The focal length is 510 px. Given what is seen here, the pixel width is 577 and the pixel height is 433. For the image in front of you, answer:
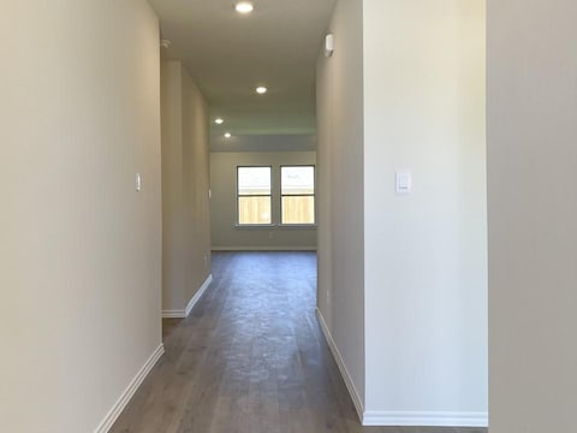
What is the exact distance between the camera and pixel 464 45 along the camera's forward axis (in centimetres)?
269

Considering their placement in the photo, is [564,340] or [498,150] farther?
[498,150]

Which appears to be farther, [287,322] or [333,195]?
[287,322]

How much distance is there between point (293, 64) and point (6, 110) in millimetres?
4085

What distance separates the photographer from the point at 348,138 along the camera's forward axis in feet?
10.6

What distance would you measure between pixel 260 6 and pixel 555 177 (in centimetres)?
304

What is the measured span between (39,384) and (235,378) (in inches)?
72.8

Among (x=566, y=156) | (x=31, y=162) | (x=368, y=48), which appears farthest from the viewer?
(x=368, y=48)

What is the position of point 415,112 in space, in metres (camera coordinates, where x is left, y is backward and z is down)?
(-0.65, -2.71, -0.54)

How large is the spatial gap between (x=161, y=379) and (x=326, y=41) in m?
2.83

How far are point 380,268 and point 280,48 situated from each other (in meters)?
2.79

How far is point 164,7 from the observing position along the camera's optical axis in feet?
12.1

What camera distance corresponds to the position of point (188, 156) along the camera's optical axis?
564cm

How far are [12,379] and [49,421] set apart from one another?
401 mm

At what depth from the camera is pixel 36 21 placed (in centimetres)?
177

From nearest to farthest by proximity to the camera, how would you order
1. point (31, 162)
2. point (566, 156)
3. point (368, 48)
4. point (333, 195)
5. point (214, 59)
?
point (566, 156)
point (31, 162)
point (368, 48)
point (333, 195)
point (214, 59)

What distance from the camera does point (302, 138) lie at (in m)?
11.8

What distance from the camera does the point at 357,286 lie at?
2.91 metres

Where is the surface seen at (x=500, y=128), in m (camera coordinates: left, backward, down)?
(-0.57, -1.42, -0.24)

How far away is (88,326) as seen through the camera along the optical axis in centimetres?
232

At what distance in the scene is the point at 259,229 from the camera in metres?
12.3

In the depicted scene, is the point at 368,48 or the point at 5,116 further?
the point at 368,48

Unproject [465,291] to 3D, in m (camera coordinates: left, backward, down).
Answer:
(-0.91, -2.72, 0.39)
